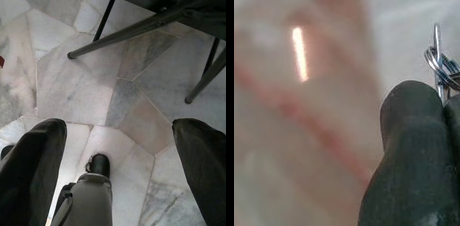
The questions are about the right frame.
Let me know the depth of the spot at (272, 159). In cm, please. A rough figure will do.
21 cm

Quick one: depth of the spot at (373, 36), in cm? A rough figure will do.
15 cm

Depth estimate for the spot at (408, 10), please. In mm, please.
137 mm

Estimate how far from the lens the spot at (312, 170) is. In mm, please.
200 mm

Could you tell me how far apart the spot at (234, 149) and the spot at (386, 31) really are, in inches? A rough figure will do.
5 in

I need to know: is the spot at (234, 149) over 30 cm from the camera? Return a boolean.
false

